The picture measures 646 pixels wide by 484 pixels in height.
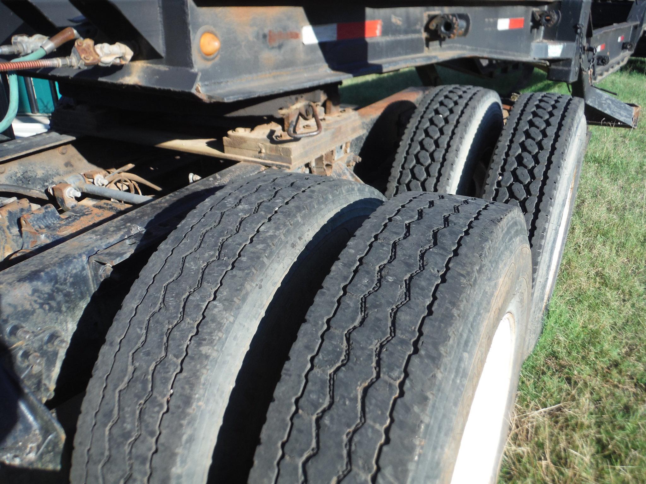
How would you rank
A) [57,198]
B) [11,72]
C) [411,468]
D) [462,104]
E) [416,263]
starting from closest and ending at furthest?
[411,468] < [416,263] < [11,72] < [57,198] < [462,104]

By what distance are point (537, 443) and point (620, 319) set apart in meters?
1.15

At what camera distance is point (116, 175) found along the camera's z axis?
9.54 feet

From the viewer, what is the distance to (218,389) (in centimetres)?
141

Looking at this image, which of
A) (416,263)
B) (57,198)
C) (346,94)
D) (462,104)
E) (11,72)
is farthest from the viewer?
(346,94)

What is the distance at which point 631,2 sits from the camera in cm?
757

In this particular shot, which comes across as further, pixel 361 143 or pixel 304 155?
pixel 361 143

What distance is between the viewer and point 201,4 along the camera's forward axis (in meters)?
1.96

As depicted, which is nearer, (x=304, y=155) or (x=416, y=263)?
(x=416, y=263)

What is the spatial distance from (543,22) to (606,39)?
1.99 m

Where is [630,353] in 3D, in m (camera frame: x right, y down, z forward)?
(1.60, 0.58, 2.83)

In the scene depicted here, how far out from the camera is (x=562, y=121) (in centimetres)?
307

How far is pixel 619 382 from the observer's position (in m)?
2.64

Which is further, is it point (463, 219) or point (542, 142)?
point (542, 142)

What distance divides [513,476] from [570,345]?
3.22 feet

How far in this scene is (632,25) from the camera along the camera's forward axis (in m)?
7.12

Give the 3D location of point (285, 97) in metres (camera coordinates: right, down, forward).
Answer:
(-0.18, -0.68, 2.55)

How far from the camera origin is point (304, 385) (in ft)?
4.42

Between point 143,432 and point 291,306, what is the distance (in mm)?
539

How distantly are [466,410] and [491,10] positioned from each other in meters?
3.39

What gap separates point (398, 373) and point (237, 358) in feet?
1.45

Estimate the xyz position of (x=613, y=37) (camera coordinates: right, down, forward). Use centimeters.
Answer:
(346, -243, 646)

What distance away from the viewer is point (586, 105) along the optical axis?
18.5 feet
